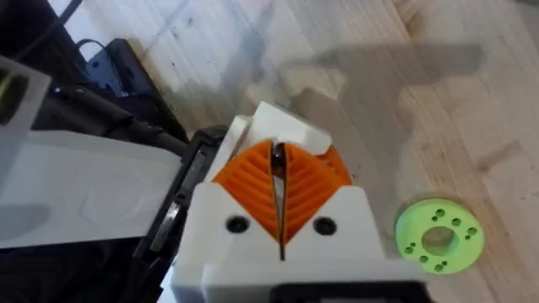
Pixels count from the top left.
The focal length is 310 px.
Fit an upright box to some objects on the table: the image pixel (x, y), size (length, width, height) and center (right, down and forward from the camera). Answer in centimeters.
1. green plastic ring: [466, 244], [9.1, 8.5, 1.9], [19.3, 9.5, 35.4] cm

